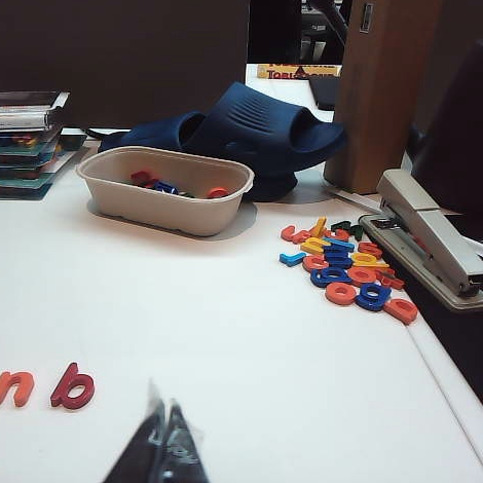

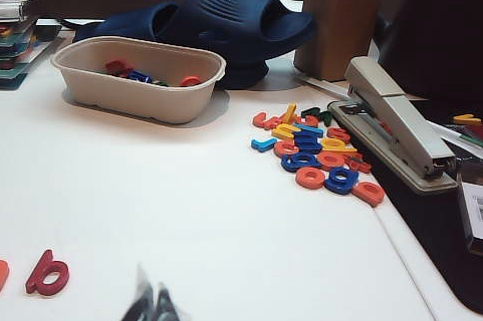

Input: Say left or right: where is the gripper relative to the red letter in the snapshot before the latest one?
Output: right
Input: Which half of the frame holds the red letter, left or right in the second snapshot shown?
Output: left
